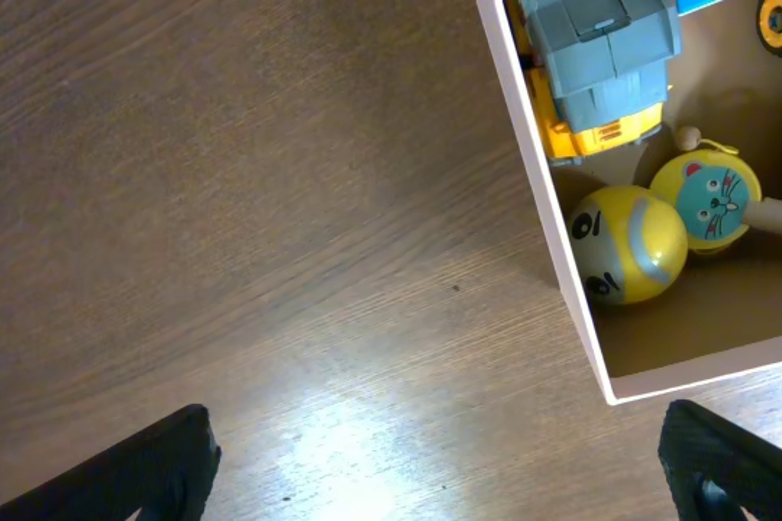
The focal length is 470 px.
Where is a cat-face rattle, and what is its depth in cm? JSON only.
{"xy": [705, 204], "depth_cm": 22.7}
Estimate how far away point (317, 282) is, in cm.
28.7
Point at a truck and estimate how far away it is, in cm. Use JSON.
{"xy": [601, 65], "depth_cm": 16.2}
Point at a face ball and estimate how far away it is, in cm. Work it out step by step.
Location: (630, 245)
Edge pixels: (618, 187), (640, 301)
Size in the image = sqrt((640 - 618)^2 + (301 - 187)^2) = 116 px
Real size: about 5.4 cm
Distance from the camera = focal length * real size / size in the image = 470 * 5.4 / 116 = 21.9 cm
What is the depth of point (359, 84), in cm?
24.3
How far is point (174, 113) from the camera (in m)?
0.26
